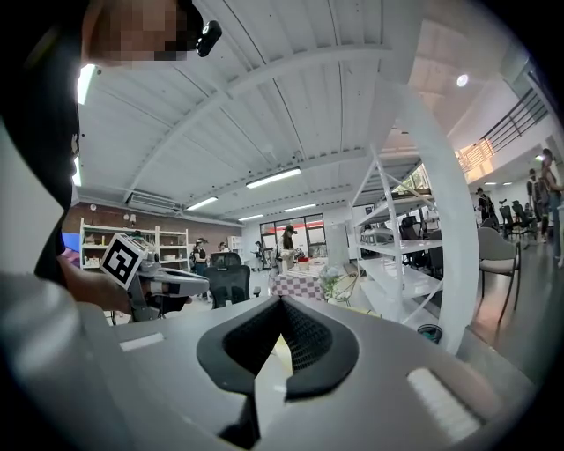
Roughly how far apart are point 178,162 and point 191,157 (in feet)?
1.080

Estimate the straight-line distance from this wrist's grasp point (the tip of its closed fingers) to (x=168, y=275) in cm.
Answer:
22.1

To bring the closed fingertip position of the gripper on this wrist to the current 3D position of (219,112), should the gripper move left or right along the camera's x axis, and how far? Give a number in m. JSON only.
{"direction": "left", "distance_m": 0.778}

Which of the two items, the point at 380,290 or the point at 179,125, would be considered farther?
the point at 380,290

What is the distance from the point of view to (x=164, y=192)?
286.8 centimetres

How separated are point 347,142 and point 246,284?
2.816m

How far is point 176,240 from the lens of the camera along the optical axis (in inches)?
149.13

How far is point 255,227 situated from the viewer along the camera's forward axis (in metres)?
5.276

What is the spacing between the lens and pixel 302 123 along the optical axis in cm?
166.9

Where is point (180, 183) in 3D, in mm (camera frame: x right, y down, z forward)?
(-2462, -1085, 2690)

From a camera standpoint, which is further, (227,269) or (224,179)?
(224,179)

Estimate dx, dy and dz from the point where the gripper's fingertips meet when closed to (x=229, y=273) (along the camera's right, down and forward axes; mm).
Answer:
(-522, 409, 1160)

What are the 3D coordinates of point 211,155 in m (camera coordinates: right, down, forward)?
(-1.253, -1.312, 2.063)

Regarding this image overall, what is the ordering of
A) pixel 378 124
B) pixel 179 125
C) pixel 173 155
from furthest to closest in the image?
pixel 173 155 > pixel 378 124 > pixel 179 125

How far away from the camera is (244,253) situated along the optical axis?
17.244 ft

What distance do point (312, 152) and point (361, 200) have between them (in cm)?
132.0

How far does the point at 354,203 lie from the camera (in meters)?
2.374

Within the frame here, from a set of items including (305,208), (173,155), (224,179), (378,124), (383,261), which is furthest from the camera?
(305,208)

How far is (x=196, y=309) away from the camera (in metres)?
2.258

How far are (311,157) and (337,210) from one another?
2.866 m

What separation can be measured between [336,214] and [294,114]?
3.956m

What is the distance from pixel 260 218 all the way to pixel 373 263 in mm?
4107

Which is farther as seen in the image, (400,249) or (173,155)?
(173,155)

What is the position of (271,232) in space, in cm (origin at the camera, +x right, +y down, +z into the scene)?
(-34.8, 17.3, 474.1)

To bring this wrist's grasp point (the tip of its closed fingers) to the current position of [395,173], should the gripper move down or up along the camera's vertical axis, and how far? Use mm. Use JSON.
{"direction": "up", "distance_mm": 703}

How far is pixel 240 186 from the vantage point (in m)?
3.135

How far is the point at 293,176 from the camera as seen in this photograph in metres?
3.238
